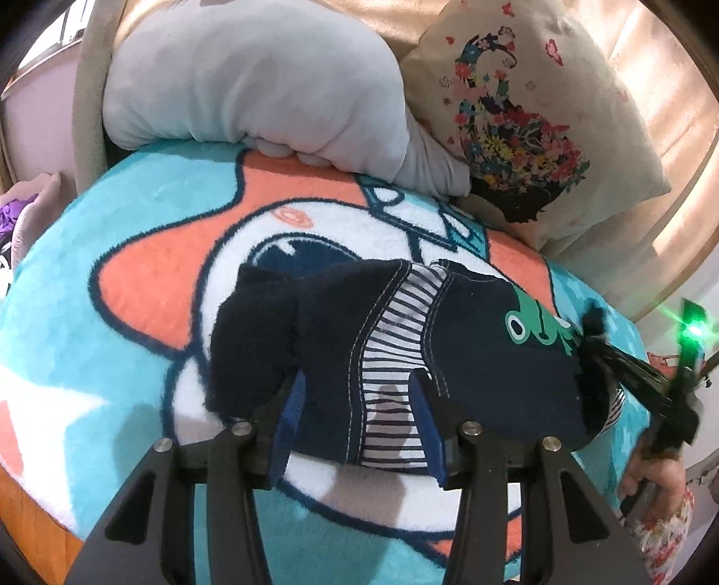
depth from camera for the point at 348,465 125 mm
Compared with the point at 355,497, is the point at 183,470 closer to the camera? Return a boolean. true
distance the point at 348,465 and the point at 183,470 89 mm
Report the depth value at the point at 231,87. 162 mm
